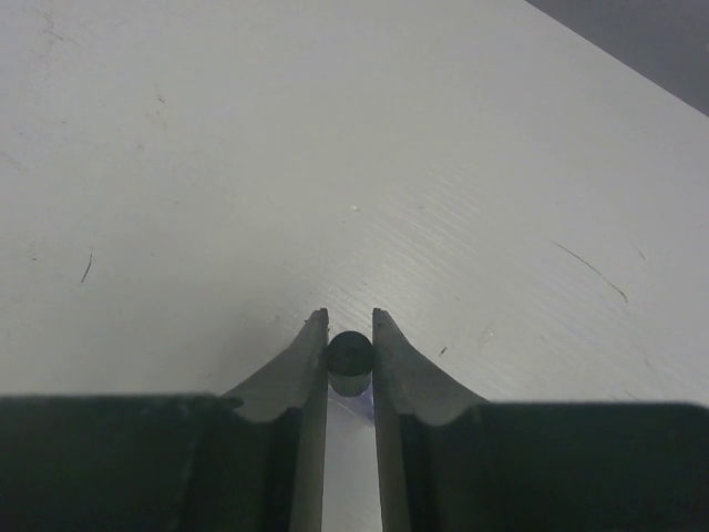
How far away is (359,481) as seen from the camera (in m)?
0.193

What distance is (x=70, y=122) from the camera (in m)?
0.217

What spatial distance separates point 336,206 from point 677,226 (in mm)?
197

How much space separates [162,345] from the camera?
197 millimetres

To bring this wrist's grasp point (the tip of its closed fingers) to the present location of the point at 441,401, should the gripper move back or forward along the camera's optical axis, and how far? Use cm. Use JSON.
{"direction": "back", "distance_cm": 7.4}

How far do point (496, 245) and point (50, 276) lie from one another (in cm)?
21.9

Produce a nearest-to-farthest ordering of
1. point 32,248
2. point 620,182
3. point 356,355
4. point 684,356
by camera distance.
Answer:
point 356,355
point 32,248
point 684,356
point 620,182

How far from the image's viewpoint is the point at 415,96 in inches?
9.65

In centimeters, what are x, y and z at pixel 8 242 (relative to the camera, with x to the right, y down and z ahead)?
(-16.2, -1.4, 19.9)

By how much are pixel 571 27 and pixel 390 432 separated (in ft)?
1.095

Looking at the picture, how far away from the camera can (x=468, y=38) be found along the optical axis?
26.0 cm

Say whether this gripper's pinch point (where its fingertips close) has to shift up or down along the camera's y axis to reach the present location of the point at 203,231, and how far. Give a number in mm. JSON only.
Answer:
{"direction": "up", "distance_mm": 38}

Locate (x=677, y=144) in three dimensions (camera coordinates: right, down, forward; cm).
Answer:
(19.6, -7.7, 26.0)

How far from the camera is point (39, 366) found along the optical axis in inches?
7.42

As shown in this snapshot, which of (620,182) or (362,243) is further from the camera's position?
(620,182)

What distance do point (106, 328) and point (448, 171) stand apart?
187 mm

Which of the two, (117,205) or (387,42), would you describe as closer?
(117,205)

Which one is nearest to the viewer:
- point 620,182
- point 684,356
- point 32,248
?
point 32,248

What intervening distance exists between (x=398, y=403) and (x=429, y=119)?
20.4cm

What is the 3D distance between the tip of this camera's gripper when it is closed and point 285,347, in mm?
65

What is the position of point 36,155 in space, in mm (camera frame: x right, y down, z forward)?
(-158, -57, 211)

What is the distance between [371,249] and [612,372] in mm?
139

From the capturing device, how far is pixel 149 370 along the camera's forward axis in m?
0.193

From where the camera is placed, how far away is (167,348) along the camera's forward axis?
0.645ft

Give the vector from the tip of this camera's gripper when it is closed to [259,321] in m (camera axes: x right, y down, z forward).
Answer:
(-0.044, 0.006, 0.055)

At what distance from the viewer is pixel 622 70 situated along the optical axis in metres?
0.270

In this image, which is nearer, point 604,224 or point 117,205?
point 117,205
